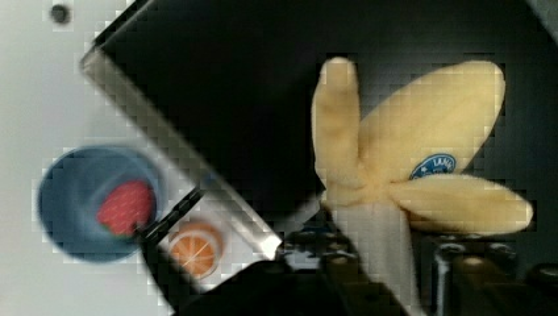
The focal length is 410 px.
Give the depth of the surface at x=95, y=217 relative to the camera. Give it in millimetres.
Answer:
459
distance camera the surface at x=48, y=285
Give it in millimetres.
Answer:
458
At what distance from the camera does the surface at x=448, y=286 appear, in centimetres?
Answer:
12.2
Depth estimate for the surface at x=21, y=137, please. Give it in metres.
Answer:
0.466
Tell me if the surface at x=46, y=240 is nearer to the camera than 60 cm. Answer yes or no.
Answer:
Yes.
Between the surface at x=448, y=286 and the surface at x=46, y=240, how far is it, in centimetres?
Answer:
46.8
